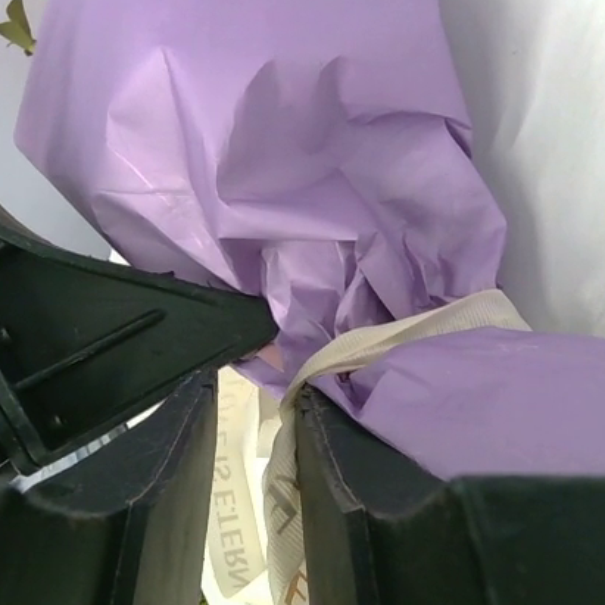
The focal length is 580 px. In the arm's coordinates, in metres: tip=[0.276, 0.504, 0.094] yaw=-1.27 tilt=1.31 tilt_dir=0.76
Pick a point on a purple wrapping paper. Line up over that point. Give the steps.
Purple wrapping paper: pixel (253, 125)
Where the gripper would land: (444, 393)
Offset right in the image ≈ 0.020 m, ignoring height (the point only appears left of the landing spot because of the viewpoint)
Offset up in the image ≈ 0.061 m
Image right, in the arm's axes = (cos(yaw), sin(yaw)) = (cos(-1.27), sin(-1.27)) = (0.296, -0.955)
Image up, in the arm's axes = (-sin(yaw), cos(yaw)) = (0.955, 0.296)
Move = offset right × image right + offset up × image up = 0.020 × (0.296, -0.955) + 0.061 × (0.955, 0.296) = (0.064, -0.001) m
Target = tip + move = (0.276, 0.504) + (0.064, -0.001) = (0.340, 0.503) m
Distance to move = √(0.064² + (-0.001)²) = 0.064 m
Lined up before the move (within 0.02 m)? 0.064 ≥ 0.02, so no
